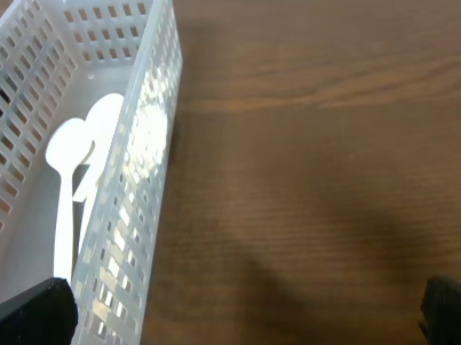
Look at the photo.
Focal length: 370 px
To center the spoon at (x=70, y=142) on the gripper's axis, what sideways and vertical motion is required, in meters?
To line the gripper up with the spoon at (x=70, y=142) in its own frame, it should move 0.139 meters left and 0.030 meters down.
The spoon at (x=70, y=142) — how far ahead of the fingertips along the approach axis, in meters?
For the fingertips to be even with the spoon at (x=70, y=142), the arm must advance 0.208 meters.
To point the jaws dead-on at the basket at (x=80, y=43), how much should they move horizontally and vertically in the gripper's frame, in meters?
Aligning the claw with the basket at (x=80, y=43) in the tool frame takes 0.153 meters left and 0.038 meters up.
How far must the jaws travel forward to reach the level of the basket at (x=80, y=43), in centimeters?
In the gripper's forward direction, the gap from the tips to the basket at (x=80, y=43) measures 29.3 centimeters.
